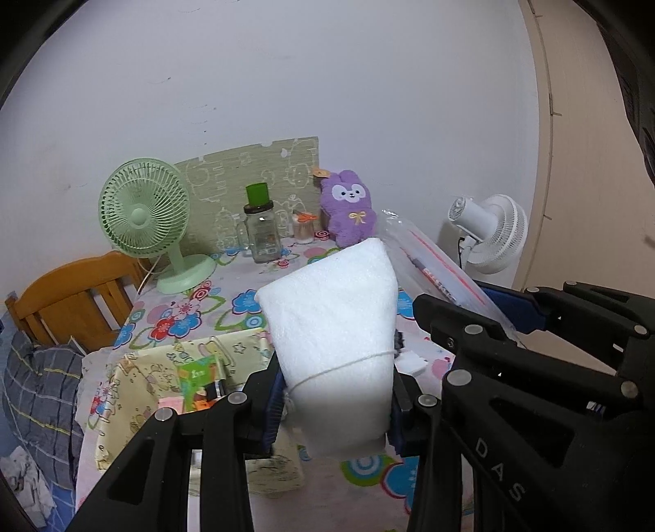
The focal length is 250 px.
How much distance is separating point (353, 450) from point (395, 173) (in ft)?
2.599

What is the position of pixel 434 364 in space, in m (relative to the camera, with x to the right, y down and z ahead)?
(0.145, 0.108, 0.318)

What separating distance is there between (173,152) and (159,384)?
0.580 metres

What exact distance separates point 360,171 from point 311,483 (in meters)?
0.741

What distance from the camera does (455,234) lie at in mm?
915

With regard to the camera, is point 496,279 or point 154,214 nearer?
point 154,214

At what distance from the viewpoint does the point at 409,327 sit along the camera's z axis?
0.382 metres

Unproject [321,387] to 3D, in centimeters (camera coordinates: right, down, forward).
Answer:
(-0.3, 3.6, 8.6)

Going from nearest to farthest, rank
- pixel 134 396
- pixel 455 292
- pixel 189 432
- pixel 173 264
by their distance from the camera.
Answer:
pixel 189 432, pixel 455 292, pixel 134 396, pixel 173 264

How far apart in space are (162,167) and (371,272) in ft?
1.553

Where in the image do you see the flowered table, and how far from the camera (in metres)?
(229, 303), 0.475 metres

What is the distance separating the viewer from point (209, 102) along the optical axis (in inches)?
18.38

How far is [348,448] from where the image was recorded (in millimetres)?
80

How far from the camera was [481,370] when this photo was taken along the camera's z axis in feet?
0.216

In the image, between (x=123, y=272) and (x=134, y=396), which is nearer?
(x=134, y=396)

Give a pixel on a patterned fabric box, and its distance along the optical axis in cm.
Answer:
(139, 393), 22.7 cm

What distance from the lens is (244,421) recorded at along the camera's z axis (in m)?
0.070

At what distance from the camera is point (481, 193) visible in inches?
33.32

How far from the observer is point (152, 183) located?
1.178 feet
